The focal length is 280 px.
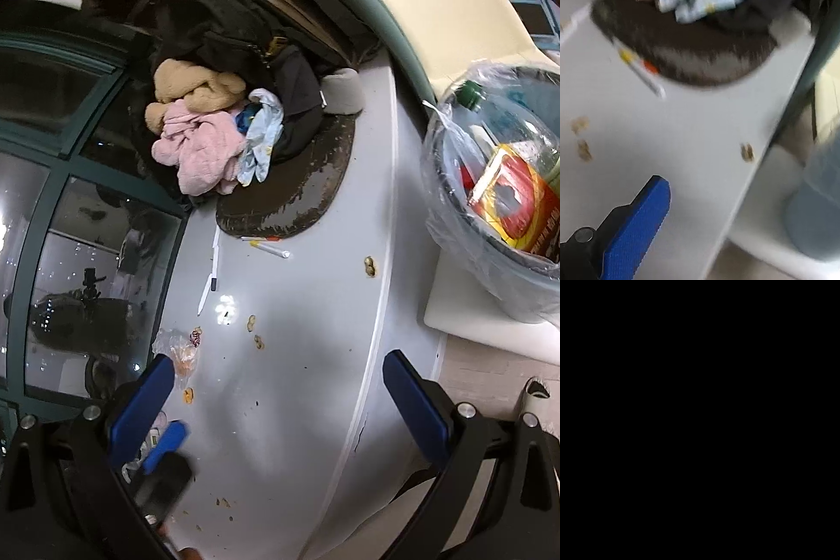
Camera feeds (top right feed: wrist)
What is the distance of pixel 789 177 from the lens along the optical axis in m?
0.666

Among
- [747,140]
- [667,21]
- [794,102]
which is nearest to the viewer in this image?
[747,140]

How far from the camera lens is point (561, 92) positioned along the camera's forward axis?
0.424 metres

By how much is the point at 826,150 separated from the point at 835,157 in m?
0.029

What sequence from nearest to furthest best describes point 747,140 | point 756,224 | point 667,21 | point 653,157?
1. point 653,157
2. point 747,140
3. point 667,21
4. point 756,224

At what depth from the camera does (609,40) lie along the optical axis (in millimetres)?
521

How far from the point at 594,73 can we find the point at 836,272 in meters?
0.647

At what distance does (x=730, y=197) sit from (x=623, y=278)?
297mm

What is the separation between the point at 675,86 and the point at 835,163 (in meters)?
0.292

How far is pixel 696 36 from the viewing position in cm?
50.6

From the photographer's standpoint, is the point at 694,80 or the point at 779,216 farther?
the point at 779,216

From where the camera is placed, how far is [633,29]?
0.497 meters

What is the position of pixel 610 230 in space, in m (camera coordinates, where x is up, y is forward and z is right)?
(-0.031, 0.089, -0.032)

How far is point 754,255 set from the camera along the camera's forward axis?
0.551m

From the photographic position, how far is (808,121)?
131.2 centimetres

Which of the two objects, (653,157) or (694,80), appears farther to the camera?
(694,80)

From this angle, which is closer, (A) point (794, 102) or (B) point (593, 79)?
(B) point (593, 79)

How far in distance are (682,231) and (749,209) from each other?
304 mm

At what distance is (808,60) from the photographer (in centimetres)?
75.9

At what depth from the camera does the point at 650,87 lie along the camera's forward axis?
1.528 ft

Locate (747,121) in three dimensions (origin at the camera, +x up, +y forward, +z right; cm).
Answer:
(3.2, 45.8, 7.9)

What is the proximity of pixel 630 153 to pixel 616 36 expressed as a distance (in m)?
0.257

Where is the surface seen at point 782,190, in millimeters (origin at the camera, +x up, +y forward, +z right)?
(-125, 644, 194)
